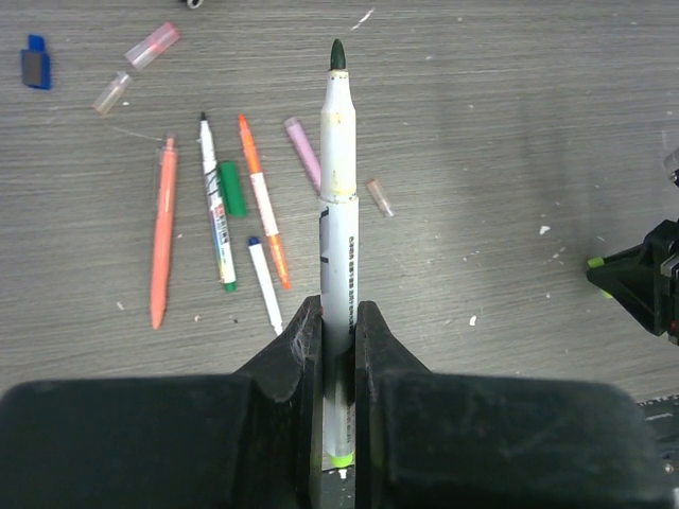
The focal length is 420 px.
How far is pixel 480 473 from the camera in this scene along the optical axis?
3.0cm

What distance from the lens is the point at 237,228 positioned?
1.060 ft

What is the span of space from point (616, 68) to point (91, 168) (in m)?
0.453

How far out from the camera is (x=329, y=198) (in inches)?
3.89

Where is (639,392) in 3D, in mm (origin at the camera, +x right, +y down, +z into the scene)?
(310, 141, 425)

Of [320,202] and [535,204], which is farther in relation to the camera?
[535,204]

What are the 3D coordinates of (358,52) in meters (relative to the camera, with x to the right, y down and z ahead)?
(0.014, -0.161, 0.327)

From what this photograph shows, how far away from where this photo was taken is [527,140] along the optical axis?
0.366 meters

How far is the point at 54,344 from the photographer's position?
0.306 metres

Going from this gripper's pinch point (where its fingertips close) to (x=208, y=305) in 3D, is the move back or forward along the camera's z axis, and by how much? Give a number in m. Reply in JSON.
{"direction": "forward", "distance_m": 0.176}

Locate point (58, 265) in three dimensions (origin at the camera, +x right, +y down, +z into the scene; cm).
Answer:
(-20.5, 0.7, 30.0)

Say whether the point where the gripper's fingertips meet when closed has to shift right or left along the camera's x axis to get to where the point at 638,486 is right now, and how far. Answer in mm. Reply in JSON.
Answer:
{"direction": "right", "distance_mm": 24}

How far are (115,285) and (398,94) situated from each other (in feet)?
0.874

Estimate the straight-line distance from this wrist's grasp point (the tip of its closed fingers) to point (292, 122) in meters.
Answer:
0.205

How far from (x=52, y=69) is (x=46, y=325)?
0.182 metres

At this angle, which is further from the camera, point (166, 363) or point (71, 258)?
point (166, 363)

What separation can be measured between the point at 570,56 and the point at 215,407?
0.435 meters

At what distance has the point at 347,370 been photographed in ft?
0.392

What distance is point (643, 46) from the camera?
0.378 m

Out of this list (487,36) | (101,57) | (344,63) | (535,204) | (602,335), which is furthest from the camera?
(602,335)

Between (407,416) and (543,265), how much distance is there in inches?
15.36

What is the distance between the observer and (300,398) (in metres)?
0.080

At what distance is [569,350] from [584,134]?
0.205m

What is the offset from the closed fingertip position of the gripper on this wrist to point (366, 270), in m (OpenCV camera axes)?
(0.025, -0.005, 0.199)

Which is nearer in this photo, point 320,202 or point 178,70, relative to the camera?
point 320,202

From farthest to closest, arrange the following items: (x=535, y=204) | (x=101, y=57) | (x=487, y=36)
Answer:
(x=535, y=204) > (x=487, y=36) > (x=101, y=57)

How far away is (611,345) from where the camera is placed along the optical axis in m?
0.411
